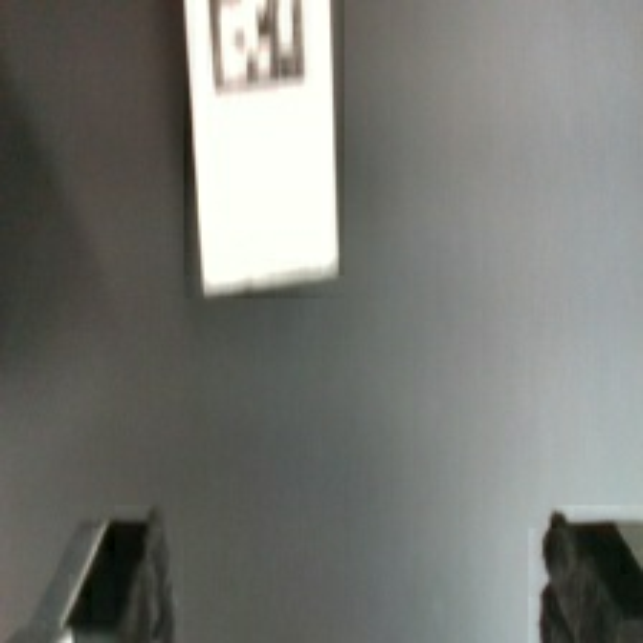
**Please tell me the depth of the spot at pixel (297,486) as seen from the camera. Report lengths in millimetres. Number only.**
140

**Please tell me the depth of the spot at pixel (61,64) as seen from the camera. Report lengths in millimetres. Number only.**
126

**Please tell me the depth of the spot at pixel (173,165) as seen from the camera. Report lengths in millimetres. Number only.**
130

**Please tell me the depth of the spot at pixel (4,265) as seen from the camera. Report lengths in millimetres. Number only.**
131

